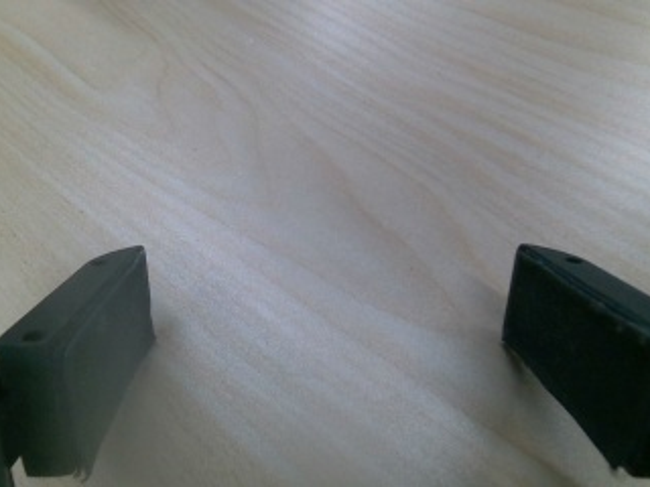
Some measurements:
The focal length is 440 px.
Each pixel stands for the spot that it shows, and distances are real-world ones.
Prompt: how far apart pixel column 462, row 173 and pixel column 577, row 37
Response: about 7.5 centimeters

Prompt: Estimate the camera's range to pixel column 376, row 120.
Response: about 13.5 centimeters

Prompt: Tell me how far into the scene pixel column 31, row 167 sits, measured from the camera.
Response: about 12.1 centimeters

Prompt: How far are pixel column 98, row 368 and pixel column 376, row 120 from each other?
Response: about 10.3 centimeters

Prompt: How far is pixel column 94, row 224 from where the picture was taken?
Response: about 11.3 centimeters

